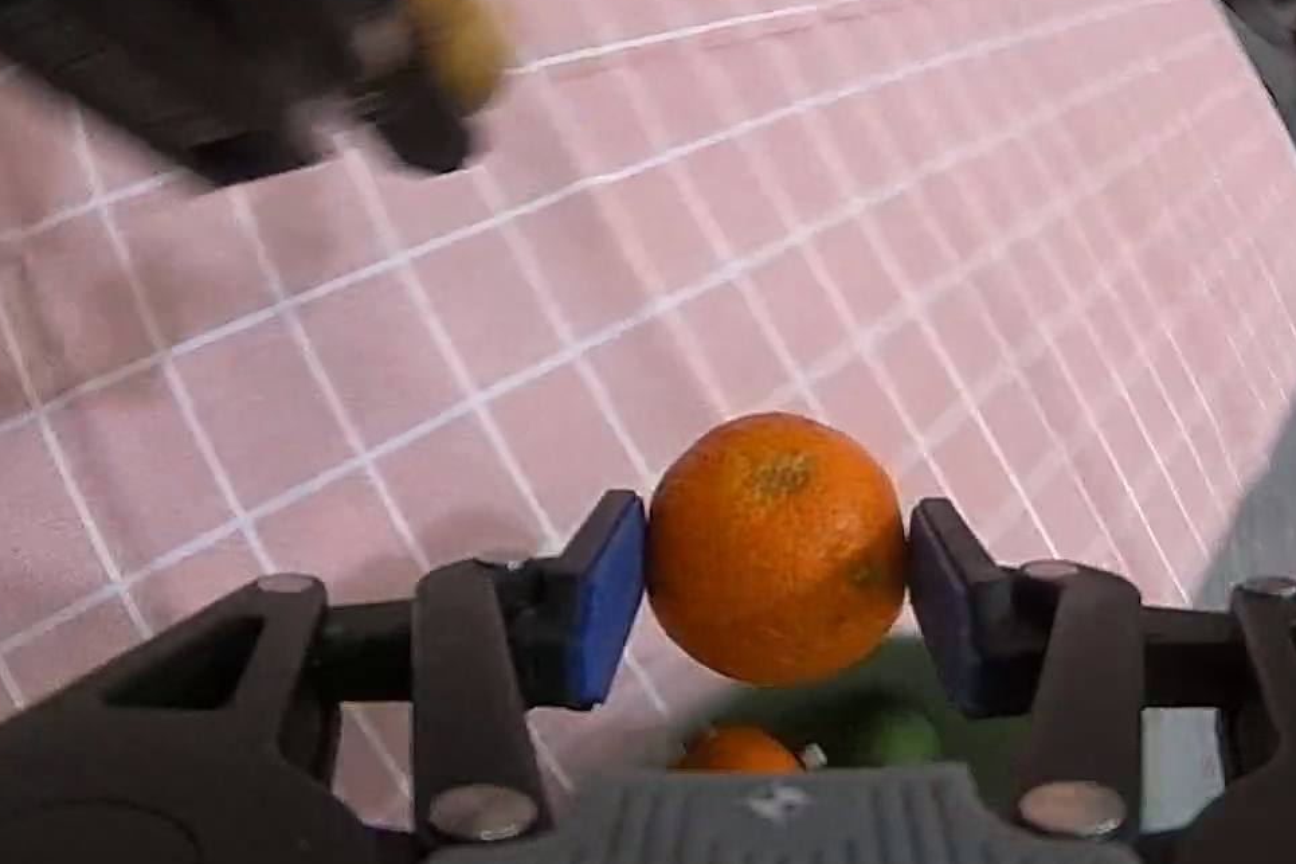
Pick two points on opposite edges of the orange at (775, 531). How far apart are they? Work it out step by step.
True size ≈ 3.9 cm
Endpoints: (775, 414), (775, 685)
Apparent size = 685 - 414 = 271 px
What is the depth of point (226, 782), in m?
0.055
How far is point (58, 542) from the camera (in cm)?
20.1
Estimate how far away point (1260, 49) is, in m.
2.112
